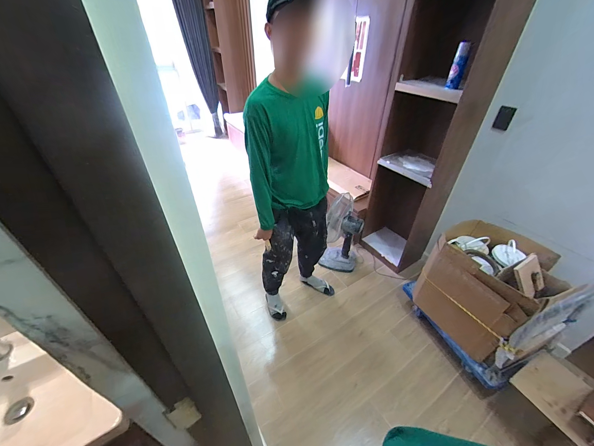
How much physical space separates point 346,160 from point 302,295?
1.437 meters

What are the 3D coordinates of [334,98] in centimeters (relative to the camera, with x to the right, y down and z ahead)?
(36.6, -120.0, 242.1)

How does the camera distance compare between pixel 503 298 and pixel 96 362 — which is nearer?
pixel 96 362

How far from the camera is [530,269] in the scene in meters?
1.145

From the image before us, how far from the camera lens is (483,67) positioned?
1.125 m

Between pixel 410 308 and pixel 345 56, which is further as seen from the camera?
pixel 345 56

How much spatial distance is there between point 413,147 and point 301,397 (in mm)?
1731

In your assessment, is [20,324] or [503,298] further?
[503,298]

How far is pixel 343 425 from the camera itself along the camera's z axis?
128.2 cm

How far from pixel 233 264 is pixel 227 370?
1995mm

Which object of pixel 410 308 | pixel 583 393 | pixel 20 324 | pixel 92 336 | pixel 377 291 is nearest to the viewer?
pixel 20 324

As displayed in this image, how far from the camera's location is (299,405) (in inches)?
54.01

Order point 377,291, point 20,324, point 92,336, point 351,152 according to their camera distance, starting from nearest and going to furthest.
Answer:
1. point 20,324
2. point 92,336
3. point 377,291
4. point 351,152

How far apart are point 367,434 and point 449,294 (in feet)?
2.774

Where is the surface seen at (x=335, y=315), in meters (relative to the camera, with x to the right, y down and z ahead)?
(0.260, 0.619, 1.674)

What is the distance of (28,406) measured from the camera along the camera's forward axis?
735 mm

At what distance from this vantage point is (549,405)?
1090 mm

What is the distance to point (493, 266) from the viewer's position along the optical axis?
4.657 feet

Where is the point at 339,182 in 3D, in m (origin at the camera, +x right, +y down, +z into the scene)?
(0.441, -0.424, 2.592)

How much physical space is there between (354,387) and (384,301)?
0.595 metres

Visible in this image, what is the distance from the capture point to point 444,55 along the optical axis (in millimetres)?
1276

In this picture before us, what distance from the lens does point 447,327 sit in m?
1.496

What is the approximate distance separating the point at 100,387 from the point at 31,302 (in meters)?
0.190
